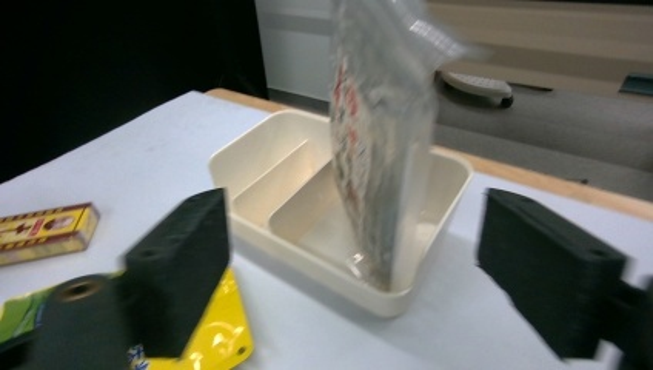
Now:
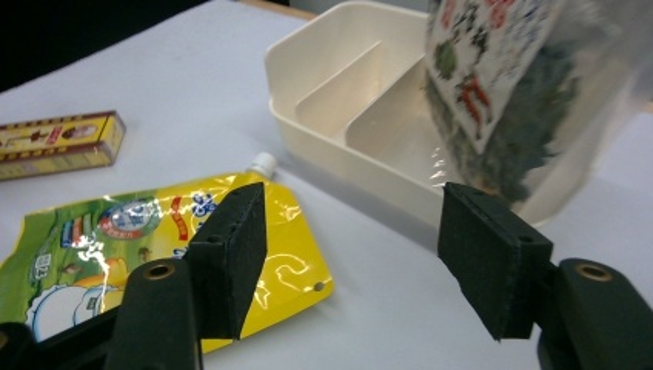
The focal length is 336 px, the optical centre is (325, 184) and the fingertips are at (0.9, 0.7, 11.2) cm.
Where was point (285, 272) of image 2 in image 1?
[217, 340]
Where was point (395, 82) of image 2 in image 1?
[316, 173]
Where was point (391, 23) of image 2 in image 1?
[316, 126]
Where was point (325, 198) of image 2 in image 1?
[260, 272]
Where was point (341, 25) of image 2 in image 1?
[276, 129]
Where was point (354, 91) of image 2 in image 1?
[290, 179]
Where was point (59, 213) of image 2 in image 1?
[34, 298]
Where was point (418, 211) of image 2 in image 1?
[332, 285]
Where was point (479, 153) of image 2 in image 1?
[361, 238]
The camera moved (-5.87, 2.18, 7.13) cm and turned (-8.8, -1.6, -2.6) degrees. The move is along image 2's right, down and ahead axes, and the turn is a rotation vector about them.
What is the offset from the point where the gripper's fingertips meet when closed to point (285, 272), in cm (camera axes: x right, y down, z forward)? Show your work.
In image 1: (217, 340)
Lens distortion: small
Without the rotation = (217, 340) rotated by (8.8, 1.6, 2.6) degrees = (227, 276)
Parallax in x = 227 - 285 = -58 px
Pixels from centre = 227 - 325 = -98 px
Depth = (focal length · move right - pixels from centre · move ahead) / parallax = (336 · (-5.87) - (-98) · 7.13) / (-58) = (-1972.32 - (-698.74)) / (-58) = -1273.58 / (-58) = 22.0 cm
Right of the camera = (x - centre x) · depth / focal length = (285 - 325) · 22.0 / 336 = -2.6 cm
Down from the camera = (y - centre y) · depth / focal length = (272 - 184) · 22.0 / 336 = 5.8 cm
Offset = (right, down, depth) - fingertips = (-2.6, 5.8, 22.0) - (0.9, 0.7, 11.2) = (-3.5, 5.1, 10.8) cm
Would closing now pinch that exact spot? no
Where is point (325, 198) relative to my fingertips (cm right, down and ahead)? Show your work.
In image 1: (260, 272)
Lens distortion: small
Without the rotation = (260, 272) rotated by (8.8, 1.6, 2.6) degrees = (269, 216)
Parallax in x = 269 - 325 = -56 px
Pixels from centre = 269 - 325 = -56 px
Depth = (focal length · move right - pixels from centre · move ahead) / parallax = (336 · (-5.87) - (-56) · 7.13) / (-56) = (-1972.32 - (-399.28)) / (-56) = -1573.04 / (-56) = 28.1 cm
Right of the camera = (x - centre x) · depth / focal length = (325 - 325) · 28.1 / 336 = 0.0 cm
Down from the camera = (y - centre y) · depth / focal length = (198 - 184) · 28.1 / 336 = 1.2 cm
Offset = (right, down, depth) - fingertips = (0.0, 1.2, 28.1) - (0.9, 0.7, 11.2) = (-0.9, 0.5, 16.9) cm
Would closing now pinch that exact spot? no
